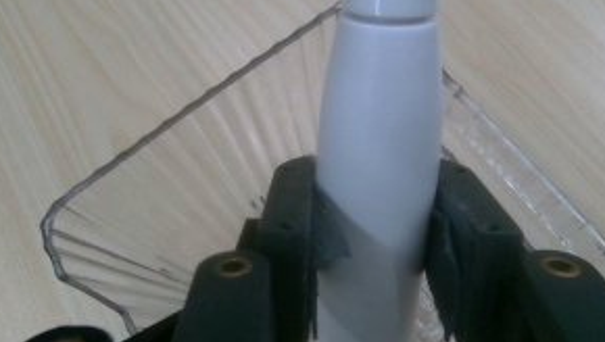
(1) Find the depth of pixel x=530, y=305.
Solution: The camera is 2.5 inches from pixel x=530, y=305.
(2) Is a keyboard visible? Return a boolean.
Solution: False
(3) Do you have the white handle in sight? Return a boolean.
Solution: True
